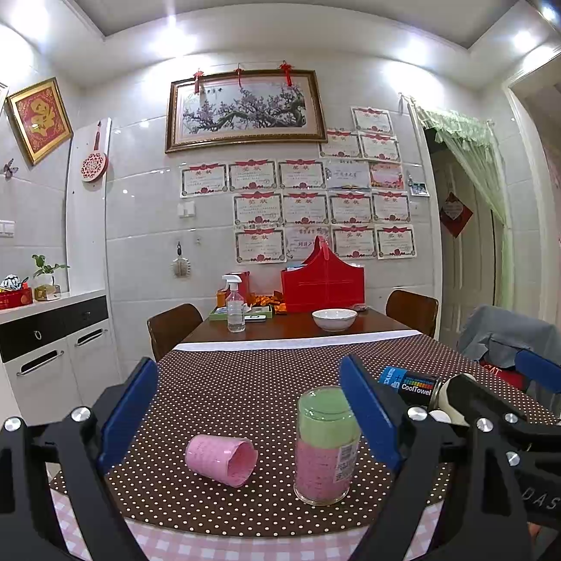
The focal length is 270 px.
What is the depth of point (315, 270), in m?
1.28
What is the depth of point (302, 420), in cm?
22.8
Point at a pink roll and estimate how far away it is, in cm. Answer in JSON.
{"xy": [227, 460], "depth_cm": 25.9}
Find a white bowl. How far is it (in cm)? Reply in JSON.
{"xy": [332, 320], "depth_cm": 90.4}
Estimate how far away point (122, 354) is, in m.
1.61
